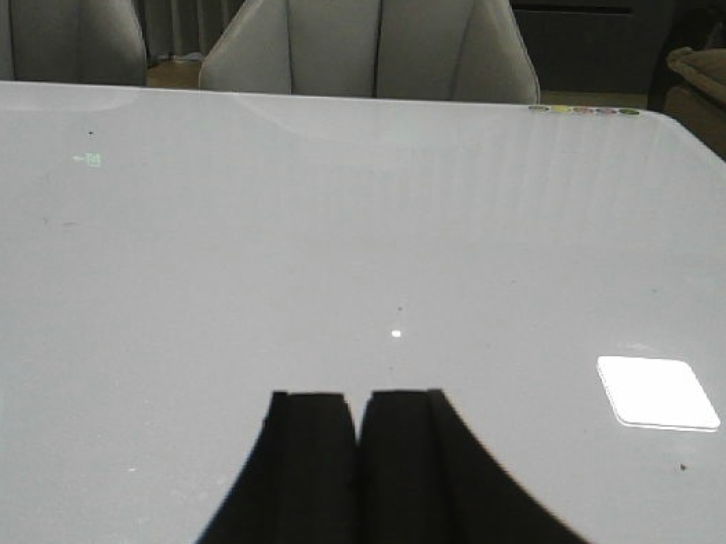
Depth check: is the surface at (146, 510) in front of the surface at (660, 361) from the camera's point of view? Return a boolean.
True
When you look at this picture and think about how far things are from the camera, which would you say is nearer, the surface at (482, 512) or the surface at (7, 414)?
Looks like the surface at (482, 512).
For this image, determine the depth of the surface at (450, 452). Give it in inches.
I'd say 3.6 in.
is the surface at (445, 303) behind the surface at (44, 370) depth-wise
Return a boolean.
True
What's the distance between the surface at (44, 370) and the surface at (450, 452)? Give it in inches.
Roughly 13.8 in.
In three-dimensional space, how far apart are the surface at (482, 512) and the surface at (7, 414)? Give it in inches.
Best guess: 13.4 in.
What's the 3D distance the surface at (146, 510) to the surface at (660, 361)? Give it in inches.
About 11.9 in.
